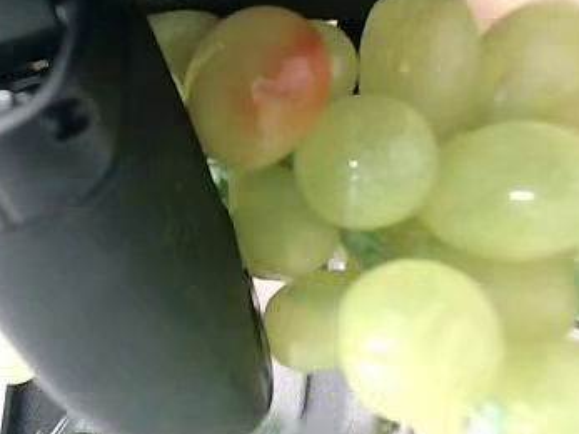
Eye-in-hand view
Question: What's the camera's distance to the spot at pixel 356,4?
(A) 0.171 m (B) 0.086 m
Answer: B

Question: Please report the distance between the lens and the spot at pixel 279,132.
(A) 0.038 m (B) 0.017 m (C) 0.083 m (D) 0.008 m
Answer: C

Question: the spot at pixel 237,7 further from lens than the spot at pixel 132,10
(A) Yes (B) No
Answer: A

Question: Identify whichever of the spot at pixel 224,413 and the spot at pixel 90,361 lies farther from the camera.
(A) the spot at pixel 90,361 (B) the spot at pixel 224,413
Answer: B

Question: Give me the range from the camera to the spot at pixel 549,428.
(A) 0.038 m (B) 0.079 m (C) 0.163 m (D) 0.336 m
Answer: B

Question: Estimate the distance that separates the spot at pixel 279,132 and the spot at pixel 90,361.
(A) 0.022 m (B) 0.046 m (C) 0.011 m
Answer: B

